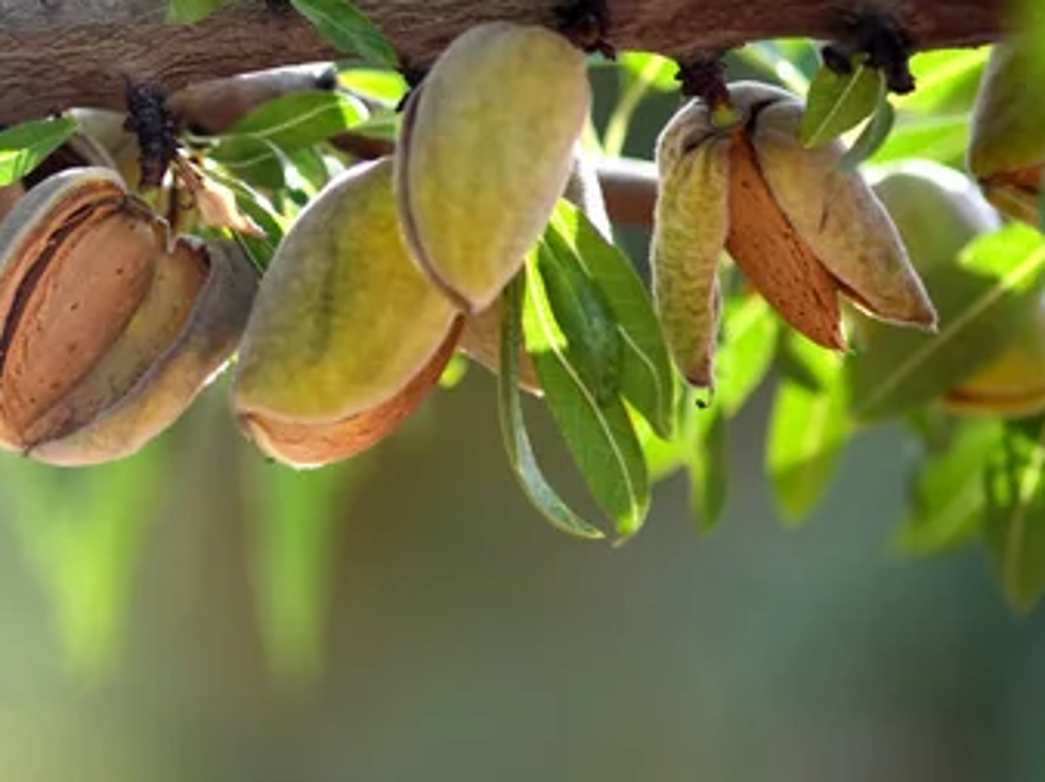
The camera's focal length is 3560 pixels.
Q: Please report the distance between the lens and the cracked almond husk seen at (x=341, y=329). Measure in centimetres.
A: It's about 43.3 centimetres away.
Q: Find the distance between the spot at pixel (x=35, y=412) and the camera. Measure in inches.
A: Roughly 18.4 inches.
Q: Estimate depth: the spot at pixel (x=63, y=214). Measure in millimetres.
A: Depth: 455 millimetres.
